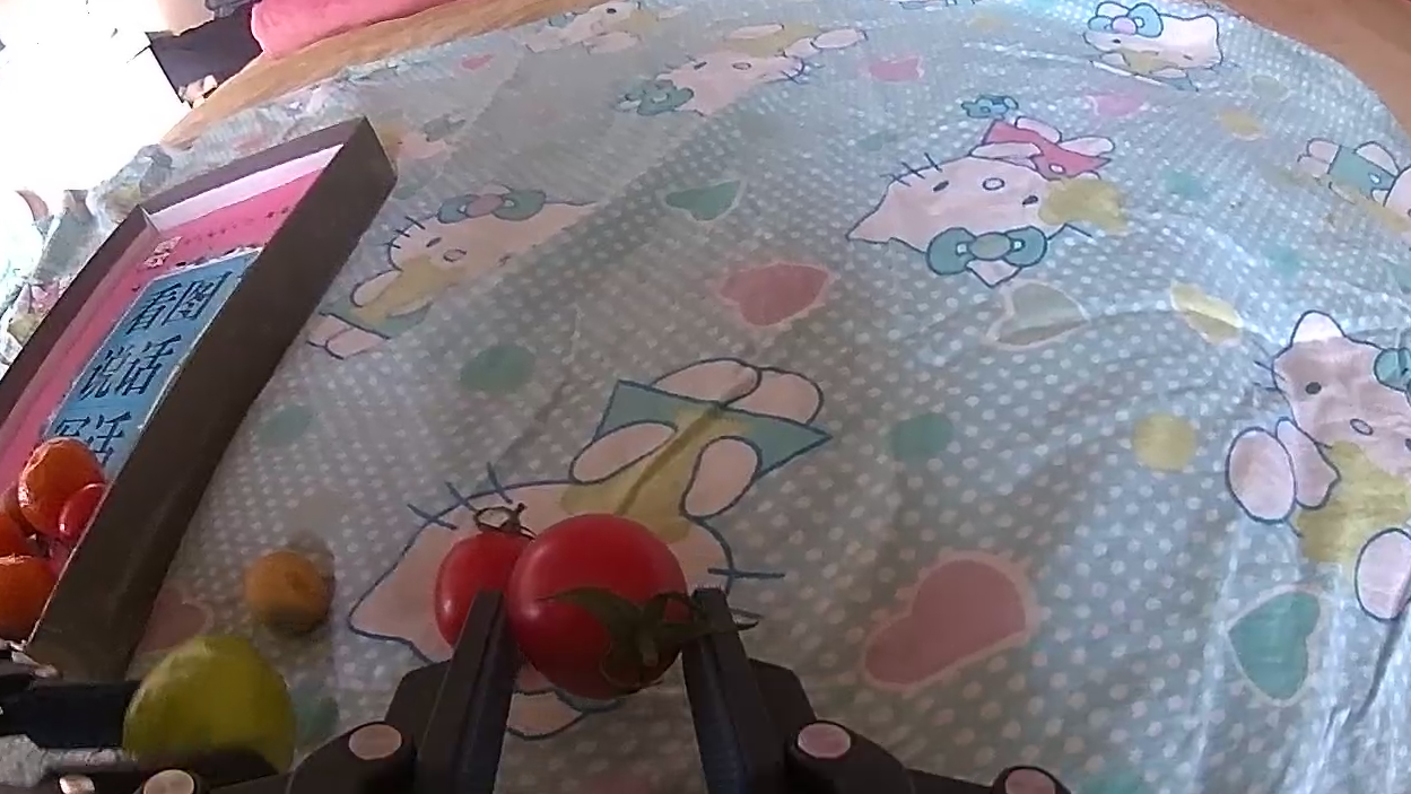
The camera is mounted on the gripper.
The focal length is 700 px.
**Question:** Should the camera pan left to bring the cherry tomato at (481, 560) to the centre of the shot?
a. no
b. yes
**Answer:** b.

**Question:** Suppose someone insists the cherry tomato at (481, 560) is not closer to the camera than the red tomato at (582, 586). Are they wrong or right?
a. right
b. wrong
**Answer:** a.

